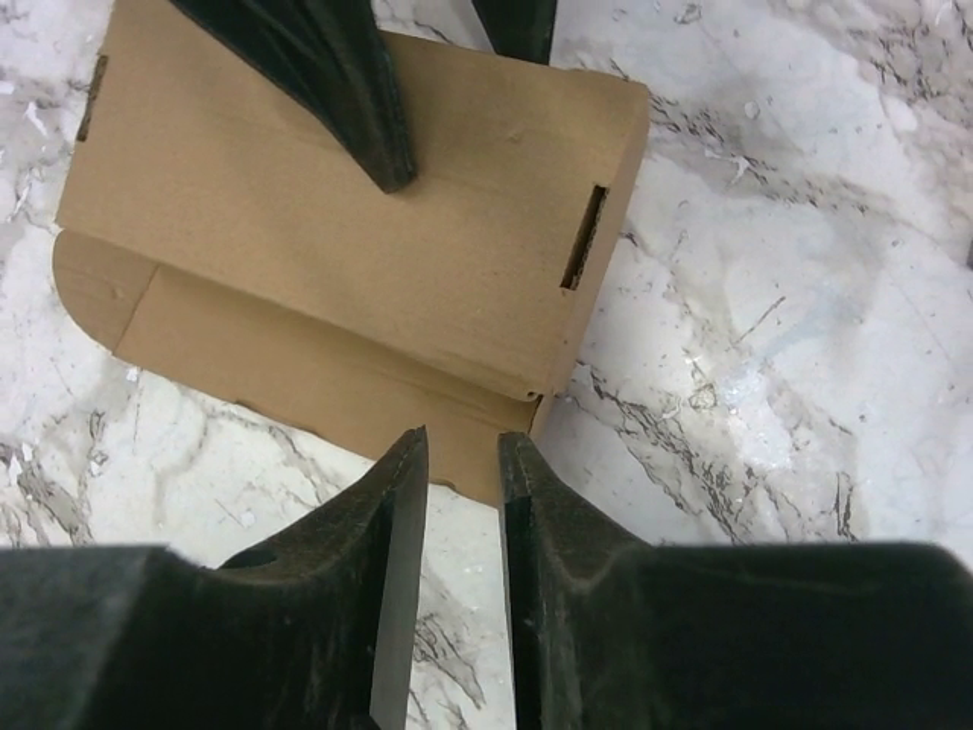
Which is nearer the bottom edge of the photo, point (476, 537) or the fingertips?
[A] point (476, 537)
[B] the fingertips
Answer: A
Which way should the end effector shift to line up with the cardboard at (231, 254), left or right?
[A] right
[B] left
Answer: B
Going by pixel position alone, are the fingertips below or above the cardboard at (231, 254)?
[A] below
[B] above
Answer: A
